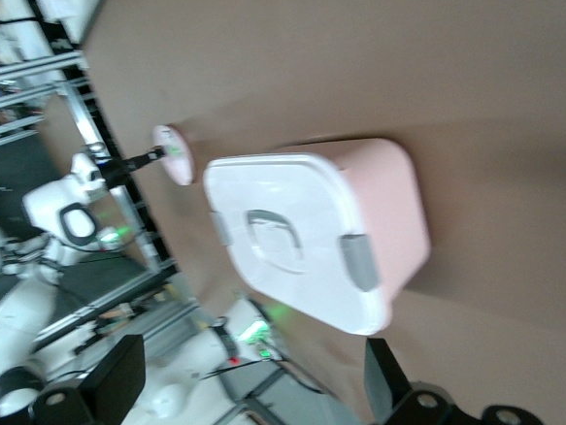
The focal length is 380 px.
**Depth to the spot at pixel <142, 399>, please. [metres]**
around 0.935 metres

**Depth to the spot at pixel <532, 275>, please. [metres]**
around 0.421 metres

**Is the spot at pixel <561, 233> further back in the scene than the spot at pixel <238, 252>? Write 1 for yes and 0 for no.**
0

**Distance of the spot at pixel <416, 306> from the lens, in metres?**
around 0.595 metres

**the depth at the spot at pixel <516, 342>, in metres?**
around 0.479 metres

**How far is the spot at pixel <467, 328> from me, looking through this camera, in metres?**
around 0.534 metres

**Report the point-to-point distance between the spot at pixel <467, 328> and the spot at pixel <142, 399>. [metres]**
around 0.794 metres

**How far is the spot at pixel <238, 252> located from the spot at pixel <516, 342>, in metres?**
around 0.424 metres

